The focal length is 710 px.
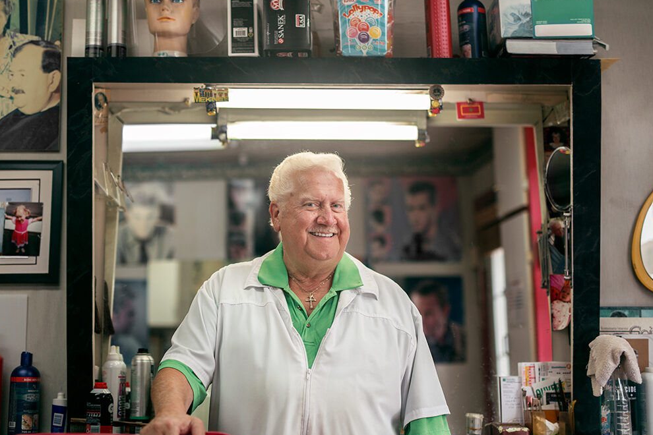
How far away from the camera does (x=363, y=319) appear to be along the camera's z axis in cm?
234

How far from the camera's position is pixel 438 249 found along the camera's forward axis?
3054mm

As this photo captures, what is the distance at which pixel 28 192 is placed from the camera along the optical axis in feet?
10.2

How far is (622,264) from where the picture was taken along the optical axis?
3.21 m

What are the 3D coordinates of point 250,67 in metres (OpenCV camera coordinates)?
(-0.30, -0.59, 2.79)

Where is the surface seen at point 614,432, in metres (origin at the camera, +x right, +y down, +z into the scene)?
(1.13, 0.84, 2.86)

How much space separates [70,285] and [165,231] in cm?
46

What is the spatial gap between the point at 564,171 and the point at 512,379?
2.88 ft

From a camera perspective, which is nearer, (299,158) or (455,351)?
(299,158)

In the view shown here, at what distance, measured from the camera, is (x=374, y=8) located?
2831 millimetres

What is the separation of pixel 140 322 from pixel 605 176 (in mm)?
2138

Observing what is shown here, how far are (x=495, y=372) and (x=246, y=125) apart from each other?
146cm

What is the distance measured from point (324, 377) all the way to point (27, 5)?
2.22 meters

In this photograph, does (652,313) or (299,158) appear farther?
(652,313)

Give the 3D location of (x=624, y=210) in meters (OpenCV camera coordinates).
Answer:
(1.33, -0.03, 3.22)

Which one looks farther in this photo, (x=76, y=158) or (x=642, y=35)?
(x=642, y=35)

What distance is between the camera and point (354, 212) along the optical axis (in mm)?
3028

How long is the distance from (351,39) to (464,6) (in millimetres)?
504

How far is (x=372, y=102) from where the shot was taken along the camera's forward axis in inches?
116

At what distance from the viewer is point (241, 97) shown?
2918 mm

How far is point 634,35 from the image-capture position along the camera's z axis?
3.29 meters
